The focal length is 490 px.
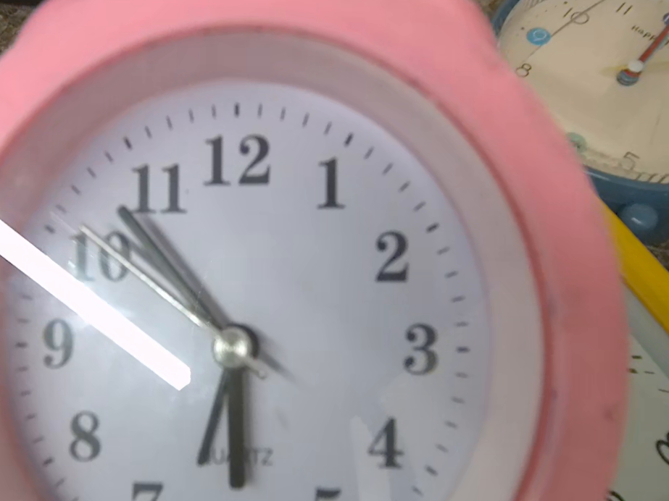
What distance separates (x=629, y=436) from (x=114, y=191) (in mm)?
177

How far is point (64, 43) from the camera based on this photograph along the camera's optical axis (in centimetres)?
6.4

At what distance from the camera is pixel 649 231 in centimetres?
20.6

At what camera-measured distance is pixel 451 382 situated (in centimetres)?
7.3

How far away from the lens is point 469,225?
0.07m

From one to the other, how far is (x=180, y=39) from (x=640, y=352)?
18.4 cm

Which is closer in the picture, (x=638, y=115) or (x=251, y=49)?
(x=251, y=49)

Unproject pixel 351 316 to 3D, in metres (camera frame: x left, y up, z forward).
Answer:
(-0.002, -0.009, 0.073)

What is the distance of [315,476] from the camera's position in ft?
0.23

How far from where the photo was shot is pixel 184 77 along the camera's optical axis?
7.1 centimetres

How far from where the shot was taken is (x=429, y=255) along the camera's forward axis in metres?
0.07

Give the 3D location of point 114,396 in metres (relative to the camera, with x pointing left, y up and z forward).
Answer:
(0.033, -0.020, 0.066)

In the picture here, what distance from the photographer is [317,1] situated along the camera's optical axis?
69 millimetres

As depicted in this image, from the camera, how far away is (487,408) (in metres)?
0.07

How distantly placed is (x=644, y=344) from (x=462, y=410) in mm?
144

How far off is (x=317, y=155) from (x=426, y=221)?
0.060 feet

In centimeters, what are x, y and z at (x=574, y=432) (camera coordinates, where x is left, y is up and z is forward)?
(-3.0, -2.3, 6.9)

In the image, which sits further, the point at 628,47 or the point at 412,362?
the point at 628,47

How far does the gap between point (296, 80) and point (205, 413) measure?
47 mm
